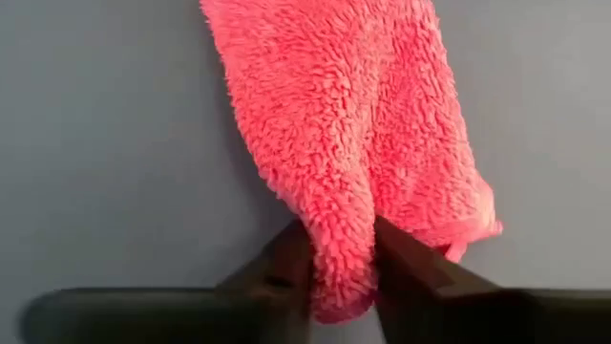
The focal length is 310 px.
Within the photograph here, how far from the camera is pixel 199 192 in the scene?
10.2 centimetres

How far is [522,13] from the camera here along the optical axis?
0.188 meters

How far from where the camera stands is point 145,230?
0.093 m

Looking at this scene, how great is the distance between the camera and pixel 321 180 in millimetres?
88

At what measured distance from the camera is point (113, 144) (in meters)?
0.096

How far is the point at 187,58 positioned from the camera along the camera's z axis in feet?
0.375

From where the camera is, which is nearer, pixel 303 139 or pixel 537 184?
pixel 303 139

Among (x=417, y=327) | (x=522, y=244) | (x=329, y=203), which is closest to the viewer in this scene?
(x=417, y=327)

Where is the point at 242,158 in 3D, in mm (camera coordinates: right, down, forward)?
(-23, -5, 111)

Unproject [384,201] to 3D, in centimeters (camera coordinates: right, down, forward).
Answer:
(2.6, 0.9, 10.3)

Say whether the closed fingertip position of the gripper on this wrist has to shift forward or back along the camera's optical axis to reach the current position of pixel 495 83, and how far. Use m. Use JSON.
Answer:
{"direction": "forward", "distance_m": 0.070}

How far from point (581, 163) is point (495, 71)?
0.267 ft

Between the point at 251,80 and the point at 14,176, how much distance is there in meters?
0.072

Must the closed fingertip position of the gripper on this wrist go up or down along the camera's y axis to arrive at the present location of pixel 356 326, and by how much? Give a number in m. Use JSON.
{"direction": "down", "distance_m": 0.035}

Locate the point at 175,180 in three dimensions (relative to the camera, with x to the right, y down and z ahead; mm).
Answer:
(-43, 2, 101)

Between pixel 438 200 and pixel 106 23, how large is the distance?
0.130 metres

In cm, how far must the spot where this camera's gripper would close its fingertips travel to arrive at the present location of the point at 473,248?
7.4

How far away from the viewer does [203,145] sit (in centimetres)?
10.7

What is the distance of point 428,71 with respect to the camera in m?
0.110

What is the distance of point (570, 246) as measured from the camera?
16.7 centimetres

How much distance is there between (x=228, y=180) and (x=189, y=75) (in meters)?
0.042

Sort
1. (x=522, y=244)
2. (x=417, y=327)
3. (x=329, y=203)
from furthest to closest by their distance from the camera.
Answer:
(x=522, y=244) > (x=329, y=203) > (x=417, y=327)

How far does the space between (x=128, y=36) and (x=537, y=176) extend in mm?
212

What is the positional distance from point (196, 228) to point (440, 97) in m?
0.095

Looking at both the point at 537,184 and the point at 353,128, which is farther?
the point at 537,184

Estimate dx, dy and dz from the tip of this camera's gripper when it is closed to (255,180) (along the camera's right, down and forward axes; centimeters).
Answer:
(-2.9, -1.6, 0.1)

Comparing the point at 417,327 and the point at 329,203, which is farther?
the point at 329,203
